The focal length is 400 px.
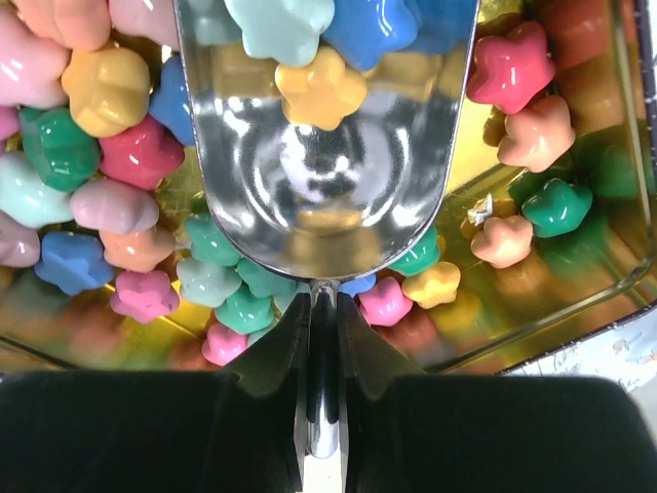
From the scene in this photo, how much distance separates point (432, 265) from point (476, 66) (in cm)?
7.4

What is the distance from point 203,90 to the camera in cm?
9.1

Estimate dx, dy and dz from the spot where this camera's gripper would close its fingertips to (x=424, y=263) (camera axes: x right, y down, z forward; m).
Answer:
(0.037, -0.015, 0.002)

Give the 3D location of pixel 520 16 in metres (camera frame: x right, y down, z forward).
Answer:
(0.052, -0.063, 0.107)

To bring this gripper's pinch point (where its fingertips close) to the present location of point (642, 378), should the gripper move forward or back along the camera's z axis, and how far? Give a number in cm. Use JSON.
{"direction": "forward", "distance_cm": 13.3}

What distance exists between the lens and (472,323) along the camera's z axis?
156mm

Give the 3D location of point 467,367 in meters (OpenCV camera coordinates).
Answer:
(0.051, 0.042, 0.147)

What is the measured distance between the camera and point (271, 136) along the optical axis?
4.00 inches

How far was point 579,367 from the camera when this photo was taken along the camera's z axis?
10.23 inches

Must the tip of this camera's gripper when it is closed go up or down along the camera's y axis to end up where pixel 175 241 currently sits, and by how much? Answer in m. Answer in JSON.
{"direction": "up", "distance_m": 0.022}

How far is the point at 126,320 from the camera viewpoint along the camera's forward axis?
6.04 inches

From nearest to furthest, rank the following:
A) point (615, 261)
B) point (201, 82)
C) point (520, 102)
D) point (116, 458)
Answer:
point (116, 458)
point (201, 82)
point (520, 102)
point (615, 261)

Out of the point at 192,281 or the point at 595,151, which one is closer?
the point at 595,151

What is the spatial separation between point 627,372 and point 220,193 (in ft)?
1.002

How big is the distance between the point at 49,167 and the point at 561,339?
0.162 metres

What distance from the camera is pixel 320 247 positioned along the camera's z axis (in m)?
0.109

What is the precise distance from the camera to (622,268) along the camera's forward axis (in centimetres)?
13.0

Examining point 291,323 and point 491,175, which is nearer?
point 291,323

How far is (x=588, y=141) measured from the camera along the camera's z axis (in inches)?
4.76

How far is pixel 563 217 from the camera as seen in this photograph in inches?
5.47

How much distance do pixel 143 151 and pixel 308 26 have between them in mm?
57

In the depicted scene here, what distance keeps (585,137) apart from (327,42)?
8.4 cm

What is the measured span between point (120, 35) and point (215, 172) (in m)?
0.038

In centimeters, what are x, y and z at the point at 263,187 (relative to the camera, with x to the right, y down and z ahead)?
(-1.7, -1.7, 10.5)

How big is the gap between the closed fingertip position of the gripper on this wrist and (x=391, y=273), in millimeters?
33

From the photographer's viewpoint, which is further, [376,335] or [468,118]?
[468,118]

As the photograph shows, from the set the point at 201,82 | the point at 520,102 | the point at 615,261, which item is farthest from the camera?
the point at 615,261
